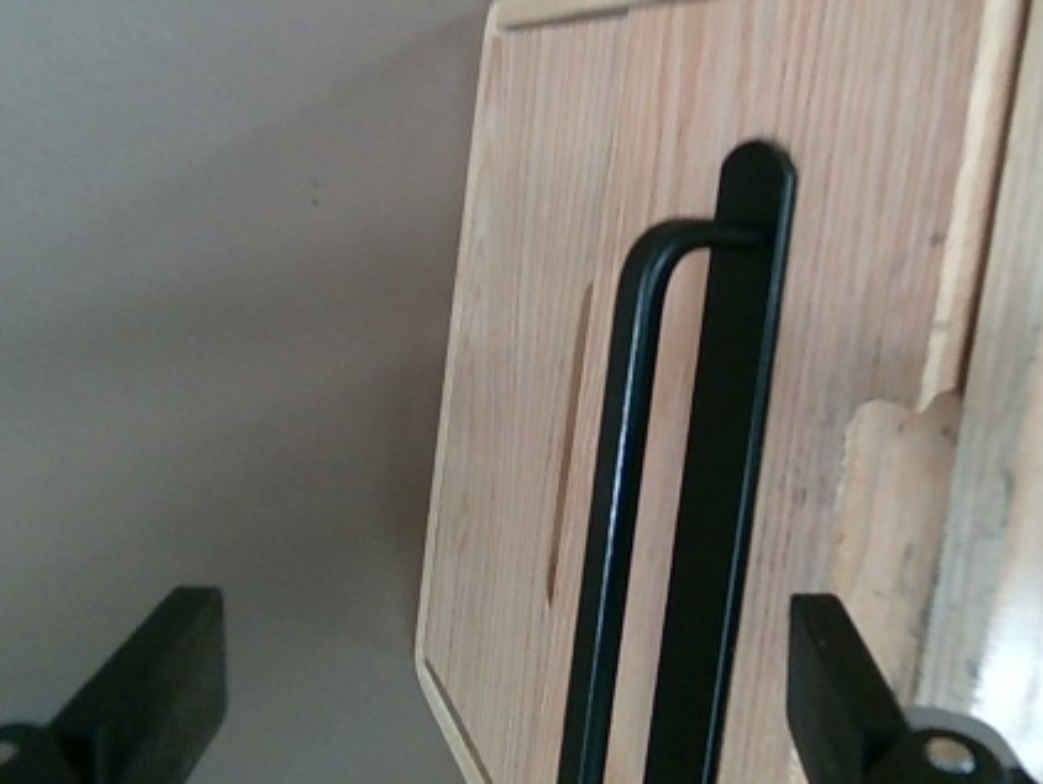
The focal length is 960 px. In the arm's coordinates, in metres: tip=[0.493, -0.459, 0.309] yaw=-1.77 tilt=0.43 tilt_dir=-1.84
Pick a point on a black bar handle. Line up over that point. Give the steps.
Black bar handle: pixel (747, 231)
Where the gripper would land: (259, 251)
Gap right in the image: about 0.084 m
Gap up in the image: about 0.043 m
Image right, in the arm's axes = (cos(yaw), sin(yaw)) = (cos(-1.77), sin(-1.77)) = (-0.198, -0.980)
Image up, in the arm's axes = (-sin(yaw), cos(yaw)) = (0.980, -0.198)
Move = gap right * image right + gap up * image up = 0.084 * (-0.198, -0.980) + 0.043 * (0.980, -0.198) = (0.026, -0.091) m
Target = tip + move = (0.493, -0.459) + (0.026, -0.091) = (0.519, -0.550) m
Length of the move = sqrt(0.026^2 + (-0.091)^2) = 0.095 m
Lined up to begin with (within 0.02 m)? 0.095 >= 0.02, so no
